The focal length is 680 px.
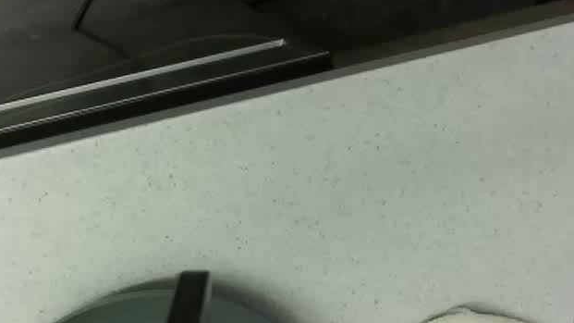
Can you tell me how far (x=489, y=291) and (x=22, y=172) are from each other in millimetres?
351

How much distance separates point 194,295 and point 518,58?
0.39 m

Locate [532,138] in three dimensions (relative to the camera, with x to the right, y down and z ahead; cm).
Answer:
(17.3, -1.6, 48.9)

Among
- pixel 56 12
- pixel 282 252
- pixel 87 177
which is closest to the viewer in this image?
pixel 87 177

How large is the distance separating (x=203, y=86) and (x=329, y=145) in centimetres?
9.8

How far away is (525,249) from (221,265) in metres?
0.23

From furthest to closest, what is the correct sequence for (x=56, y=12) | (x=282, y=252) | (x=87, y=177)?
(x=56, y=12)
(x=282, y=252)
(x=87, y=177)

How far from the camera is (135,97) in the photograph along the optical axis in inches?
18.72

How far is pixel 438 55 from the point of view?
460mm

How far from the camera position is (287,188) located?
469 mm

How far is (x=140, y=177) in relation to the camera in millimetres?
449

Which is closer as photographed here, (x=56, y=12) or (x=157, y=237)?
(x=157, y=237)

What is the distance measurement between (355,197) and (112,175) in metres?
0.17

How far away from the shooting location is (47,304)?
1.522 feet

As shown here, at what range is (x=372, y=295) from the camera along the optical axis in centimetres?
50.6

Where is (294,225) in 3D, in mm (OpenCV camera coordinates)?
(5, 45, 478)

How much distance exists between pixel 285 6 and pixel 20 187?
2.858 feet

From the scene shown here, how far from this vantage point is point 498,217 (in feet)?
1.65

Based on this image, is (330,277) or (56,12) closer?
(330,277)

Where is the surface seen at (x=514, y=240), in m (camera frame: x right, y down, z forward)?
(0.170, 0.059, 0.512)

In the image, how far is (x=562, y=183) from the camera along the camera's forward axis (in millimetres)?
504

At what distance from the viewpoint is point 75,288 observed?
46.4 cm

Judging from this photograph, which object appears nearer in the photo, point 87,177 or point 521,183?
point 87,177
